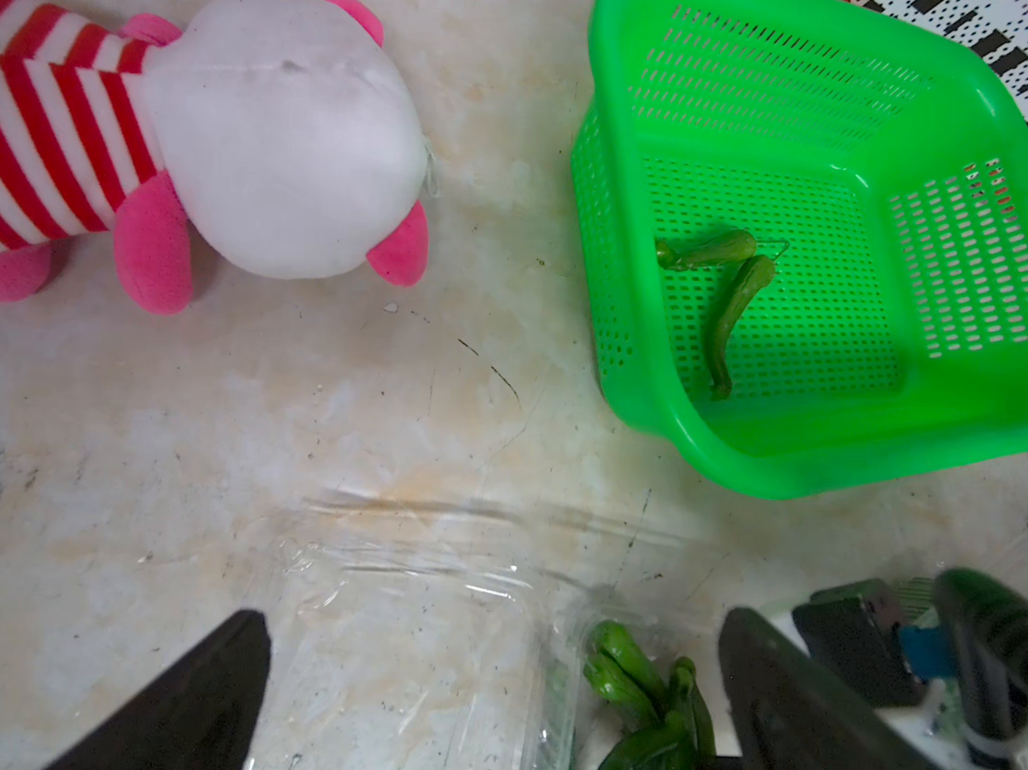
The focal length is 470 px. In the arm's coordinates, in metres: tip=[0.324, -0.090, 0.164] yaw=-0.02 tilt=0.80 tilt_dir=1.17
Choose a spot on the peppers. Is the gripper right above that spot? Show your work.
Peppers: pixel (634, 681)
Going straight down, the gripper lands at: (382, 555)
Offset right in the image: about 0.127 m
Offset up in the image: about -0.059 m
Image right, in the arm's axes = (cos(yaw), sin(yaw)) = (cos(-0.02), sin(-0.02)) = (1.000, -0.020)
Image up, in the arm's axes = (-sin(yaw), cos(yaw)) = (0.020, 1.000)
Move = offset right * image right + offset up * image up = 0.127 * (1.000, -0.020) + (-0.059) * (0.020, 1.000) = (0.126, -0.062) m
Target = tip + move = (0.324, -0.090) + (0.126, -0.062) = (0.450, -0.152) m
Length of the move = sqrt(0.126^2 + (-0.062)^2) = 0.140 m
Lined up (within 0.02 m)? 0.140 >= 0.02, so no
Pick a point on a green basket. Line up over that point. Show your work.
Green basket: pixel (832, 472)
Going straight down, the gripper lands at: (382, 555)
Offset right in the image: about 0.185 m
Offset up in the image: about 0.035 m
Image right, in the arm's axes = (cos(yaw), sin(yaw)) = (cos(-0.02), sin(-0.02)) = (1.000, -0.020)
Image up, in the arm's axes = (-sin(yaw), cos(yaw)) = (0.020, 1.000)
Move = offset right * image right + offset up * image up = 0.185 * (1.000, -0.020) + 0.035 * (0.020, 1.000) = (0.186, 0.031) m
Target = tip + move = (0.324, -0.090) + (0.186, 0.031) = (0.510, -0.059) m
Length of the move = sqrt(0.186^2 + 0.031^2) = 0.189 m
Lined up before the move (within 0.02 m)? 0.189 >= 0.02, so no
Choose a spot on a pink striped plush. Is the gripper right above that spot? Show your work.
Pink striped plush: pixel (101, 133)
Going straight down, the gripper lands at: (382, 555)
Offset right in the image: about -0.116 m
Offset up in the image: about 0.144 m
Image right, in the arm's axes = (cos(yaw), sin(yaw)) = (cos(-0.02), sin(-0.02)) = (1.000, -0.020)
Image up, in the arm's axes = (-sin(yaw), cos(yaw)) = (0.020, 1.000)
Move = offset right * image right + offset up * image up = -0.116 * (1.000, -0.020) + 0.144 * (0.020, 1.000) = (-0.113, 0.146) m
Target = tip + move = (0.324, -0.090) + (-0.113, 0.146) = (0.211, 0.056) m
Length of the move = sqrt((-0.113)^2 + 0.146^2) = 0.185 m
Lined up (within 0.02 m)? 0.185 >= 0.02, so no
